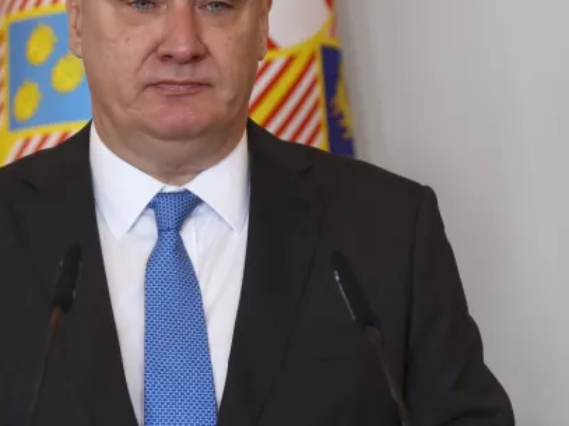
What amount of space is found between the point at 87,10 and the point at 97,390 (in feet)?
1.86

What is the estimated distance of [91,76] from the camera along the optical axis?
3.81 m

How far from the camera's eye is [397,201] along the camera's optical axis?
3892 mm

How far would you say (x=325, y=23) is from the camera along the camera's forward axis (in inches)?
216

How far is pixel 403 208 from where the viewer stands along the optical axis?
12.7ft

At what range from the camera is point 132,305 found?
3.66 m

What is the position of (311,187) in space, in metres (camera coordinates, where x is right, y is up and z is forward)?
(0.03, 0.03, 3.88)

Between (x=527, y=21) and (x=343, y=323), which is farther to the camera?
(x=527, y=21)

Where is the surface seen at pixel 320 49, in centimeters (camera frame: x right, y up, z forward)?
(6, 29, 543)

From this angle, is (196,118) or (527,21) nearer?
(196,118)

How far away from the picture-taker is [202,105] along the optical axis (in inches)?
145

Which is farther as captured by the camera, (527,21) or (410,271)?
(527,21)

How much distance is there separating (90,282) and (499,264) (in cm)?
288

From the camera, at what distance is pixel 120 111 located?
3734 mm

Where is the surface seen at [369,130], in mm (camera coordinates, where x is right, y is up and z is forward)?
(176, 170, 6391)

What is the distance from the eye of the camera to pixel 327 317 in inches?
143

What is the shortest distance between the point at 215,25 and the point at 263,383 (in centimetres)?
47

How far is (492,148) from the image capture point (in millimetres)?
6400

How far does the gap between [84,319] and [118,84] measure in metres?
0.33

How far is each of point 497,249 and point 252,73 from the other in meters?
2.65

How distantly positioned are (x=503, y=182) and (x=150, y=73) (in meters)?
2.79
